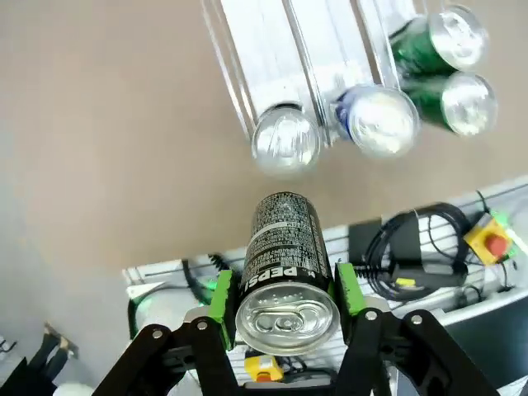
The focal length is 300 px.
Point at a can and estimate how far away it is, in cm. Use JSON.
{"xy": [286, 313], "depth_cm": 12.5}
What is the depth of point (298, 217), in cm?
18.2
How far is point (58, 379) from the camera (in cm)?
203.0
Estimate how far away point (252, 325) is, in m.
0.129
